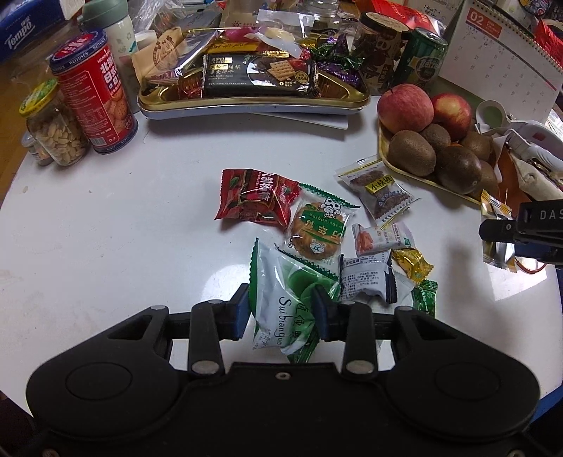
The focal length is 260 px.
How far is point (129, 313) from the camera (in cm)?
20.9
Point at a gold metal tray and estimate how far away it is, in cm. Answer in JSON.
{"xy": [384, 143], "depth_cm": 32.0}
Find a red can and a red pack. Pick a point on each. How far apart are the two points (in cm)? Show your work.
Red can: at (114, 126), depth ≈ 25.8 cm
Red pack: at (253, 195), depth ≈ 23.9 cm
Difference in the image plane ≈ 20.7 cm
Depth difference = 25.8 - 23.9 = 1.9 cm
Total distance = sqrt(difference in the image plane^2 + depth difference^2) = sqrt(20.7^2 + 1.9^2) = 20.8 cm
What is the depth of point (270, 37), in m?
0.278
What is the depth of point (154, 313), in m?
0.088
